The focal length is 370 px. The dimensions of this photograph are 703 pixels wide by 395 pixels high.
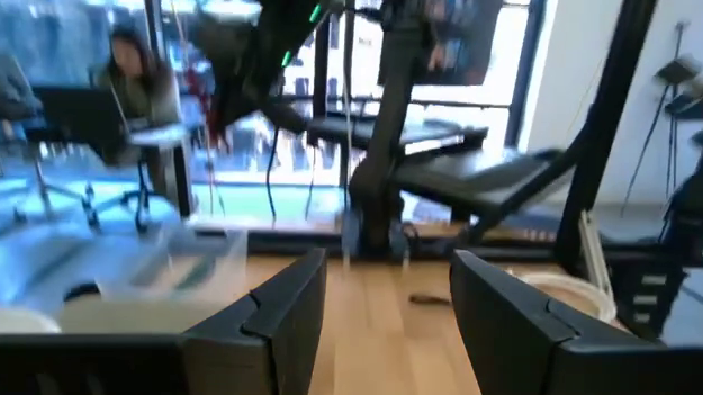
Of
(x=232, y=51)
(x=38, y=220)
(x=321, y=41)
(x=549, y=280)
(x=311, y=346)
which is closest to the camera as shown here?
(x=311, y=346)

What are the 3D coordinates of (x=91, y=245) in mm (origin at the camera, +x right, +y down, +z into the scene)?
(-1657, 309, 2306)

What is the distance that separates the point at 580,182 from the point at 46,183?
3.642 meters

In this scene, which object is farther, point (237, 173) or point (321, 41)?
point (237, 173)

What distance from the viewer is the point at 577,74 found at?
9.913 ft

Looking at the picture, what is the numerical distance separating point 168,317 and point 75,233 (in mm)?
2645

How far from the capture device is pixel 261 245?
68.1 centimetres

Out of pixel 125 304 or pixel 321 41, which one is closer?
pixel 125 304

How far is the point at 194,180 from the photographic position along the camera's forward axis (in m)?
2.422

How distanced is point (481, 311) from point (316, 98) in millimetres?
1199

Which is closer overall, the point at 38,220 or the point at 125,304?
the point at 125,304

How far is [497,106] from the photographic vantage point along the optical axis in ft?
11.146

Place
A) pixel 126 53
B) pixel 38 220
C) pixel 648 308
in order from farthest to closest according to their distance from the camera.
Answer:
pixel 38 220, pixel 126 53, pixel 648 308

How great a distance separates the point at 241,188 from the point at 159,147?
1.572m

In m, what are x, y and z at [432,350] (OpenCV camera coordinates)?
(0.104, 0.196, 0.461)

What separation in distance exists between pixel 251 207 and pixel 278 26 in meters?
2.569

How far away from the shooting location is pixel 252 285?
57.4 cm

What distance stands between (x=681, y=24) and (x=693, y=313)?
2.364m

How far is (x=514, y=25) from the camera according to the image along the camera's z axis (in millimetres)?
3187

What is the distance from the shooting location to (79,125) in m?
1.803

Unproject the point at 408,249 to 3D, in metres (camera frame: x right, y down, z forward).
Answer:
(0.105, 0.095, 0.668)

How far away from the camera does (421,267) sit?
0.653 meters

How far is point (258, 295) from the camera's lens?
7.5 cm
